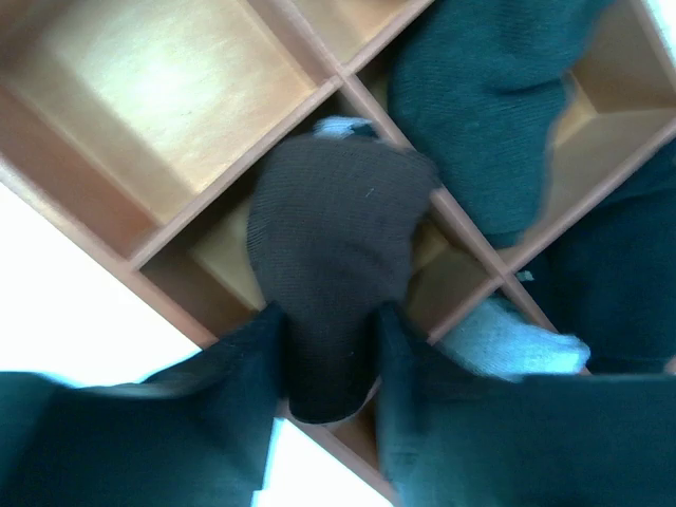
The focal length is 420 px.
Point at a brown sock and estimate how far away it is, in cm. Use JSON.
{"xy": [333, 223], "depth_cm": 11.3}
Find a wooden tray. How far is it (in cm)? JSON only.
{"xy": [179, 75], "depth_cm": 14.7}
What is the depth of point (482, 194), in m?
0.133
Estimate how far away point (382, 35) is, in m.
0.112
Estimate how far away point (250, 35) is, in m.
0.146
